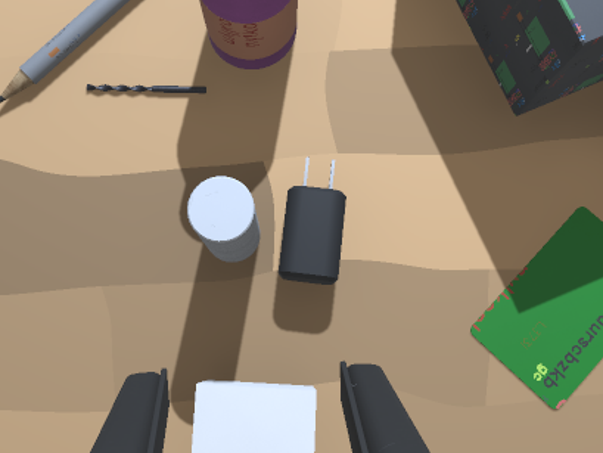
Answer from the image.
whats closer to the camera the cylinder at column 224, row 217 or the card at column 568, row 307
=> the cylinder
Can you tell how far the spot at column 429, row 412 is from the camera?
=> 387 mm
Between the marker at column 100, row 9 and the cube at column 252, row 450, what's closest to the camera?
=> the cube
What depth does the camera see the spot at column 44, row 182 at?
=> 401 mm
